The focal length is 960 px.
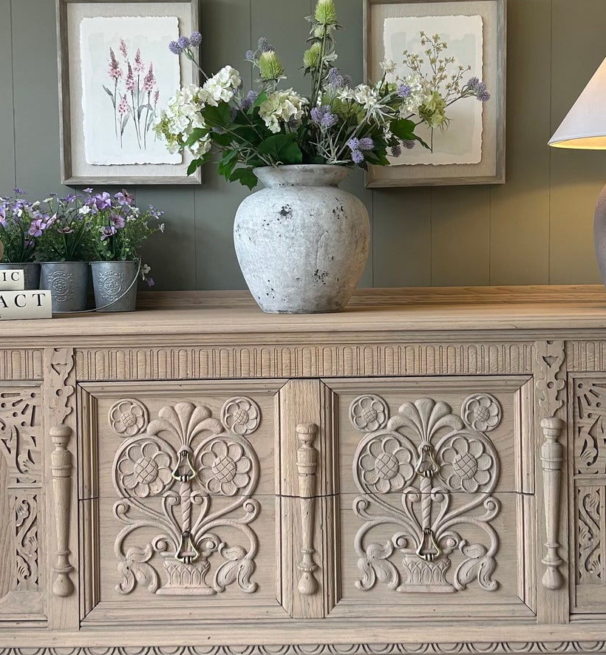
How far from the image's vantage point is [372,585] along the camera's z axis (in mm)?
1870

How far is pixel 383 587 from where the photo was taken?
1873mm

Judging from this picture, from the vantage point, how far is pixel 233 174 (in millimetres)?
2145

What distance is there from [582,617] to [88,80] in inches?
67.8

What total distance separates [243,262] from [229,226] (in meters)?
0.45

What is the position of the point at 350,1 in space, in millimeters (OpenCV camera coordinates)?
(121, -821, 2455)

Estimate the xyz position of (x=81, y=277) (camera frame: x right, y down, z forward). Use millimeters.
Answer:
(-527, -118, 2305)

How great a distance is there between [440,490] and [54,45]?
4.90ft

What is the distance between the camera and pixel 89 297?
237 cm

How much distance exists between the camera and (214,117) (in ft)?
6.69

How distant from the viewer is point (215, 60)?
2467mm

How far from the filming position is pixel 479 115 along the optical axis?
8.04ft

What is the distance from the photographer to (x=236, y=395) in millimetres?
1880

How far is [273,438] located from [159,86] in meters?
1.05

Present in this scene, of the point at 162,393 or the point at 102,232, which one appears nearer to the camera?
the point at 162,393

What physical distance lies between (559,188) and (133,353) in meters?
1.23

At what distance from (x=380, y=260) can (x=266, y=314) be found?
540 millimetres

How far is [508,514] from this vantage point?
188cm

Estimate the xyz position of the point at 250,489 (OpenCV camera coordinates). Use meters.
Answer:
(-0.10, 0.32, 1.88)

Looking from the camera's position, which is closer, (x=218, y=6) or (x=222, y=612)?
(x=222, y=612)

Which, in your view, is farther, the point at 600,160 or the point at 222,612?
the point at 600,160
